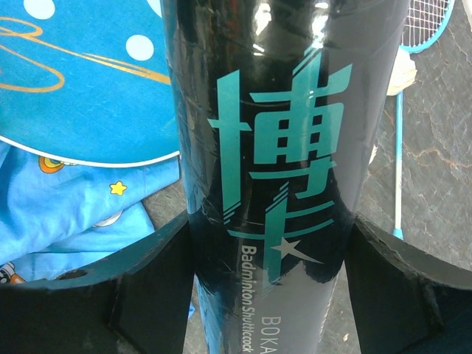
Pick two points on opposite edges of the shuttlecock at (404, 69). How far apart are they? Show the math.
Physical size ≈ 3.8 cm
Edges: (399, 92), (408, 53)
Apparent size = √((408 - 399)² + (92 - 53)²) = 40 px
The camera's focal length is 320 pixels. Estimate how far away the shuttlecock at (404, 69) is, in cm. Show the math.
Depth = focal length × physical size / apparent size = 320 × 3.8 / 40 = 30.4 cm
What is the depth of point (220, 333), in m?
0.13
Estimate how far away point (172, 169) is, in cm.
28.5
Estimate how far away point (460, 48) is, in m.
0.41
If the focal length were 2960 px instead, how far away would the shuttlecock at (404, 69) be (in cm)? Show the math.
Depth = focal length × physical size / apparent size = 2960 × 3.8 / 40 = 281.2 cm
